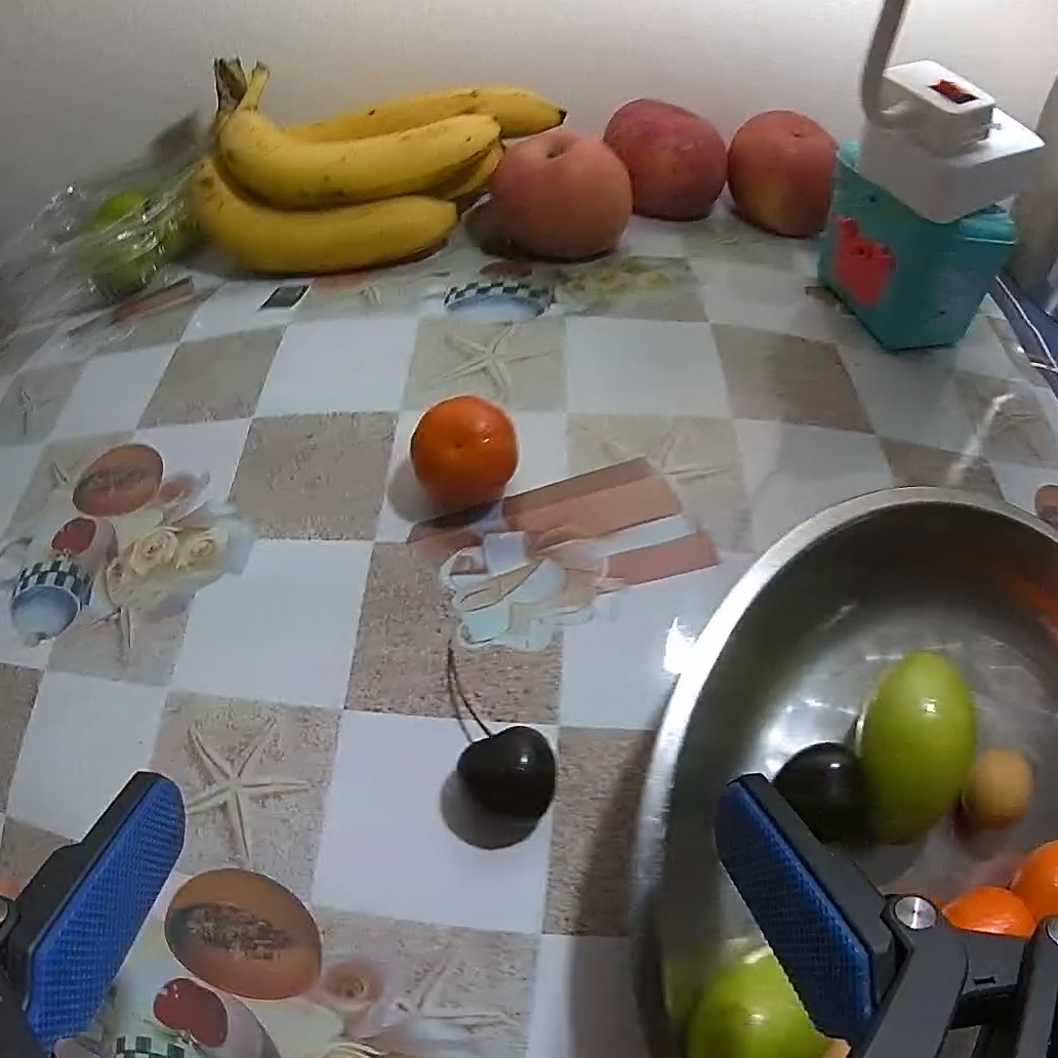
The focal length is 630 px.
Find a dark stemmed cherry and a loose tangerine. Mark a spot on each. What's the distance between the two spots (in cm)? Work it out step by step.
Dark stemmed cherry: pixel (505, 769), depth ≈ 16.1 cm
Loose tangerine: pixel (464, 452), depth ≈ 20.0 cm
Offset in the image plane ≈ 9.3 cm
Depth offset = 20.0 − 16.1 = 3.9 cm
Distance = √(offset in the image plane² + depth offset²) = √(9.3² + 3.9²) = 10.1 cm
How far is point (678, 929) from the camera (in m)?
0.13
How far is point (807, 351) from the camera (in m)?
0.24
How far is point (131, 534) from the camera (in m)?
0.24
